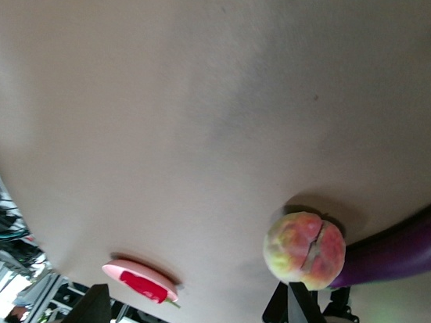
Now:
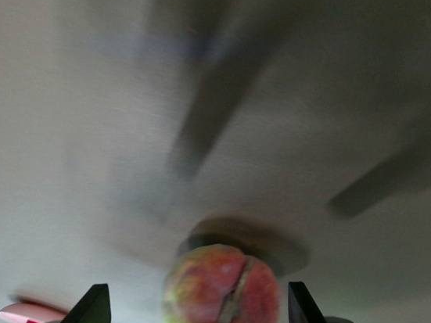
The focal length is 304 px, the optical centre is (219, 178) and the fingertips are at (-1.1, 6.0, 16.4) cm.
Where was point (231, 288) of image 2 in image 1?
[315, 238]
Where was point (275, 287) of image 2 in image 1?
[342, 240]
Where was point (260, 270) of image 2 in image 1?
[333, 229]
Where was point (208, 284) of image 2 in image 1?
[300, 234]
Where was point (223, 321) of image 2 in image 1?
[310, 257]
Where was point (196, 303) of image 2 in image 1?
[294, 245]
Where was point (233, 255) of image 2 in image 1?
[315, 218]
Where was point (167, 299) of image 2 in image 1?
[274, 243]
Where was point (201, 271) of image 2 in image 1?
[296, 227]
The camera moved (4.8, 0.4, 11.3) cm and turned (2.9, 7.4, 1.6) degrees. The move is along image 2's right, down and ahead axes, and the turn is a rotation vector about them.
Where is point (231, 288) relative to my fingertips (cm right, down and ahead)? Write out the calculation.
Same point in image 1: (315, 238)
Lens distortion: small
With the camera's turn undone = (315, 238) rotated by (-2.9, -7.4, -1.6) degrees = (276, 250)
Disparity in x = 276 - 231 = 45 px
Pixels from centre = 276 - 219 = 57 px
Depth = (focal length * move right - pixels from centre * move ahead) / disparity = (304 * 4.8 - 57 * 11.3) / 45 = (1459.2 - 644.1) / 45 = 815.1 / 45 = 18.1 cm
Right of the camera = (x - centre x) * depth / focal length = (231 - 219) * 18.1 / 304 = 0.7 cm
Down from the camera = (y - centre y) * depth / focal length = (288 - 178) * 18.1 / 304 = 6.5 cm
Offset = (right, down, depth) - fingertips = (0.7, 6.5, 18.1) - (-1.1, 6.0, 16.4) = (1.8, 0.5, 1.7) cm
Would closing now pinch that exact spot? no
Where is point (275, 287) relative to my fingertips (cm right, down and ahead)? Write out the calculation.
Same point in image 1: (342, 240)
Lens distortion: small
With the camera's turn undone = (342, 240) rotated by (-2.9, -7.4, -1.6) degrees = (301, 250)
Disparity in y = 250 - 287 = -37 px
Pixels from centre = 250 - 178 = 72 px
Depth = (focal length * move down - pixels from centre * move ahead) / disparity = (304 * 0.4 - 72 * 11.3) / (-37) = (121.6 - 813.6) / (-37) = -692 / (-37) = 18.7 cm
Right of the camera = (x - centre x) * depth / focal length = (275 - 219) * 18.7 / 304 = 3.4 cm
Down from the camera = (y - centre y) * depth / focal length = (287 - 178) * 18.7 / 304 = 6.7 cm
Offset = (right, down, depth) - fingertips = (3.4, 6.7, 18.7) - (-1.1, 6.0, 16.4) = (4.5, 0.7, 2.3) cm
Would closing now pinch that exact spot? no
